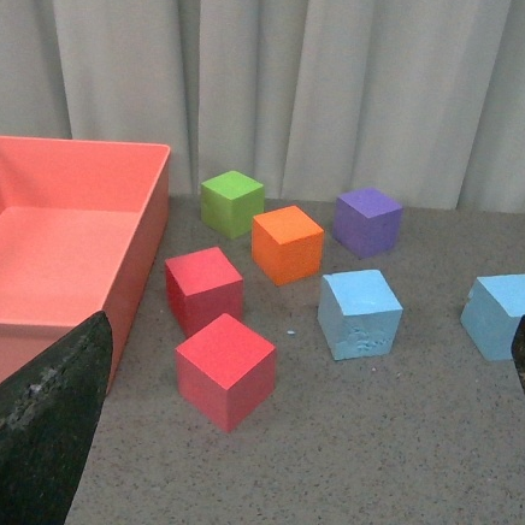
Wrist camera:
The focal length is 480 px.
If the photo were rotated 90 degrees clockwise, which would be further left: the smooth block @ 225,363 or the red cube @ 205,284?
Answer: the smooth block
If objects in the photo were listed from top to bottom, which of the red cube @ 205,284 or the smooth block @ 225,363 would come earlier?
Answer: the red cube
